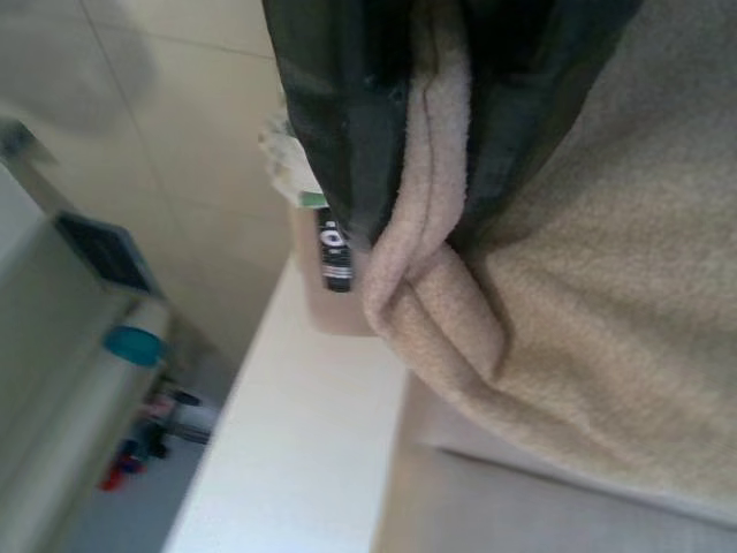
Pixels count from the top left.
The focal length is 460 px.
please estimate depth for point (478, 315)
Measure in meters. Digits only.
0.083

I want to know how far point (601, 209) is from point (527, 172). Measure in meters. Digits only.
0.027

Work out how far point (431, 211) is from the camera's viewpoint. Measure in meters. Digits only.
0.066

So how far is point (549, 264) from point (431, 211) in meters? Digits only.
0.032

